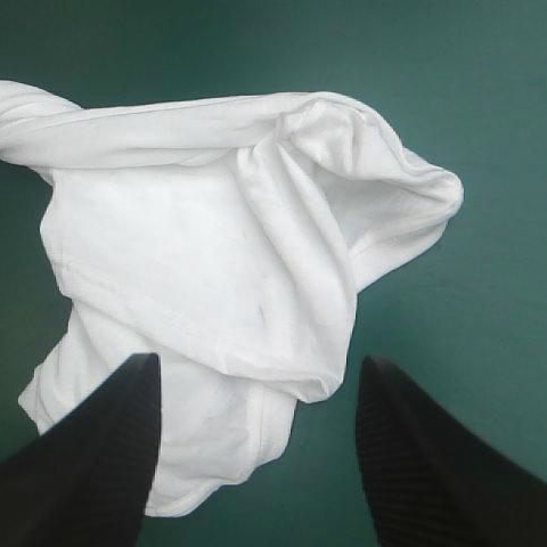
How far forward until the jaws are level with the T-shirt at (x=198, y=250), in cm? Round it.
20 cm
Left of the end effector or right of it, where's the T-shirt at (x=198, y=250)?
left
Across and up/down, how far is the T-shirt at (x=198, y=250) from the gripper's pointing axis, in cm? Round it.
left by 3 cm; down by 4 cm
